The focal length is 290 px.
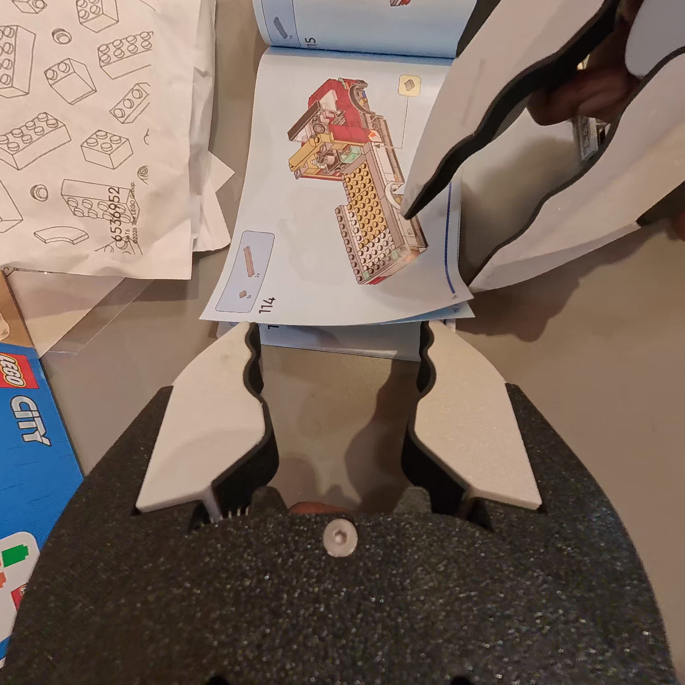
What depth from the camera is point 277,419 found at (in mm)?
150

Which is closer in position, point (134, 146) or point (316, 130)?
point (134, 146)

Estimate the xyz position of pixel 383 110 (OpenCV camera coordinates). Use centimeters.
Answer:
(2.5, -14.0, 17.4)

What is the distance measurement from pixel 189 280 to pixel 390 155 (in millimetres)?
139

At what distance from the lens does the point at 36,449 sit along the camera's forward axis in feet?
0.425

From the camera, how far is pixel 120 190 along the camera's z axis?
13.5 cm

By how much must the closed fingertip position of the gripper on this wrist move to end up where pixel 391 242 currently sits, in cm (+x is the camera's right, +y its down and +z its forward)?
(2.8, -4.7, 2.0)

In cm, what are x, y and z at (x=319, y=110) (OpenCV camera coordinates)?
(-1.4, -14.0, 17.4)

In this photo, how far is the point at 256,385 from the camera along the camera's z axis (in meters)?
0.103

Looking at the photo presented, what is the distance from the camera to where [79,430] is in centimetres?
15.0

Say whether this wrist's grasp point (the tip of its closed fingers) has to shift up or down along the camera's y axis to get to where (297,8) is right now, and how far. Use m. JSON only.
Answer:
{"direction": "up", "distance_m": 0.173}

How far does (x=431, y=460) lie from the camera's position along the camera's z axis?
0.067 meters

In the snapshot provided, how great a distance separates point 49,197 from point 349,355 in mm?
157

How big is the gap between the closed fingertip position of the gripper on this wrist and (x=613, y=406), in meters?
0.147

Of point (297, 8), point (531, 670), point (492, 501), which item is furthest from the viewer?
point (297, 8)

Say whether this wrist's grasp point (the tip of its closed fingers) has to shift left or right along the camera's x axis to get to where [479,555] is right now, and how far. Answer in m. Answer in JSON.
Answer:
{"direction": "right", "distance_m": 0.023}

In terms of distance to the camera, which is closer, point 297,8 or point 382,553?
point 382,553

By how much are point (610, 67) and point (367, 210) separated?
10.9 cm

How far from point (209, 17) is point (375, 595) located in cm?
27.1

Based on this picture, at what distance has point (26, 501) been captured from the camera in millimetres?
116

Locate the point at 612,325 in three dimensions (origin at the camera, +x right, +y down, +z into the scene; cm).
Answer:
(14.6, -0.9, 15.5)

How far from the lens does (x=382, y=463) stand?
0.145 meters

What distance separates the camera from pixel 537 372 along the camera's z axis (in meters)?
0.152

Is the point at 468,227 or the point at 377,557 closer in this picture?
the point at 377,557

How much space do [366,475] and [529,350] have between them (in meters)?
0.108

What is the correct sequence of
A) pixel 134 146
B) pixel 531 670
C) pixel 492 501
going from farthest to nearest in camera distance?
pixel 134 146
pixel 492 501
pixel 531 670

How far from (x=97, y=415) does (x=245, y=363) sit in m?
0.116
